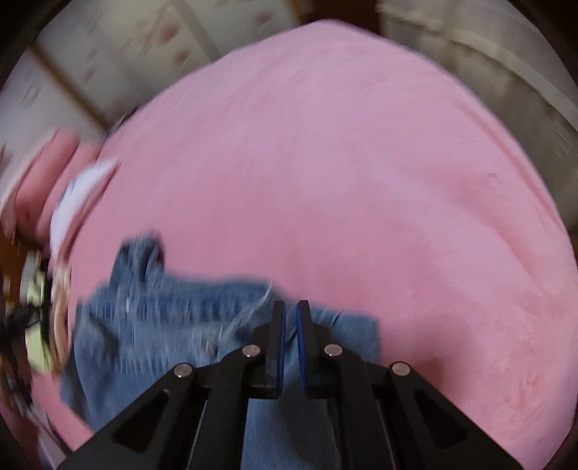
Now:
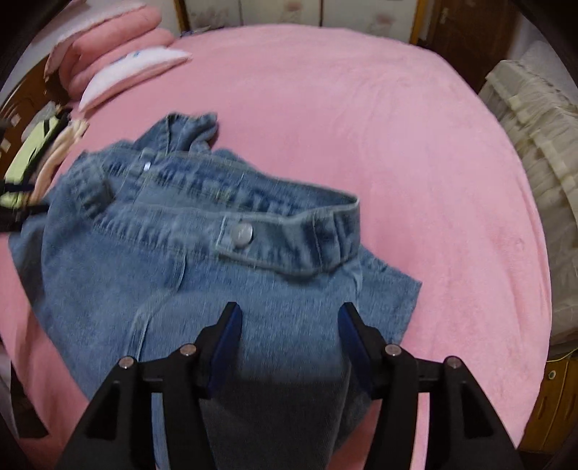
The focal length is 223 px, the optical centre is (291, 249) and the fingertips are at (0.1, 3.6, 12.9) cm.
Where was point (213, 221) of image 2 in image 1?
[189, 339]
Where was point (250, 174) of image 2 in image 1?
[193, 292]
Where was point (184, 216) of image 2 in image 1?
[169, 340]
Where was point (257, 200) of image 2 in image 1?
[209, 308]
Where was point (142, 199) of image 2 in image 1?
[137, 337]
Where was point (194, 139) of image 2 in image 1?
[147, 264]
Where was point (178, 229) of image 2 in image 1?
[171, 351]
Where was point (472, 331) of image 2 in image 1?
[463, 326]
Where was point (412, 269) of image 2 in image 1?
[366, 306]
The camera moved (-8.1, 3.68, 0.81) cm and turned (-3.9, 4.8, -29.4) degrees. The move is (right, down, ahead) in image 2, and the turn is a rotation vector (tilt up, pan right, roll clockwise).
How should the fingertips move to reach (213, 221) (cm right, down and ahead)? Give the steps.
Match in image 1: (189, 339)
Lens distortion: too large to triangulate
Depth ≈ 16.1 cm
Right of the camera ≈ -5.9 cm
Down from the camera ≈ -2.1 cm
Offset = (right, down, depth) − fingertips = (-5.9, -2.1, 16.1) − (0.1, 3.6, 12.9) = (-6.0, -5.7, 3.2) cm
Is that point where the fingertips would close? no
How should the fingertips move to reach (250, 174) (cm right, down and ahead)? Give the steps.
Match in image 1: (193, 292)
Lens distortion: too large to triangulate
Depth ≈ 18.5 cm
Right of the camera ≈ -3.5 cm
Down from the camera ≈ -6.5 cm
Offset = (right, down, depth) − fingertips = (-3.5, -6.5, 18.5) − (0.1, 3.6, 12.9) = (-3.6, -10.1, 5.6) cm
Is that point where the fingertips would close? no
